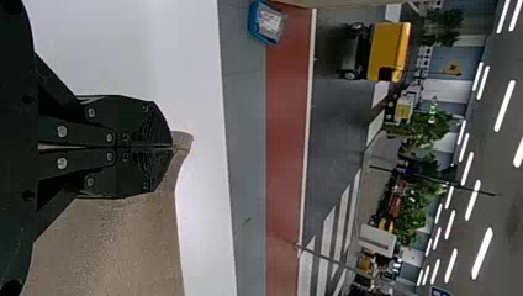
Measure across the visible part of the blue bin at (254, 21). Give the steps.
Actual size ≈ 23.9 cm
Edge pixels: (248, 18), (282, 25)
Apparent size = √((282 - 248)² + (25 - 18)²) = 35 px
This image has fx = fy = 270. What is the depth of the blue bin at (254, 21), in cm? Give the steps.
Distance = focal length × actual size / apparent size = 270 × 23.9 / 35 = 184.4 cm
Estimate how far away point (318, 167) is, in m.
3.763
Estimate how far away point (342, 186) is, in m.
5.116
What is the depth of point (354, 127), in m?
5.067
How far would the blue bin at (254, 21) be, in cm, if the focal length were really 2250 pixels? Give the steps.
Distance = focal length × actual size / apparent size = 2250 × 23.9 / 35 = 1536.4 cm
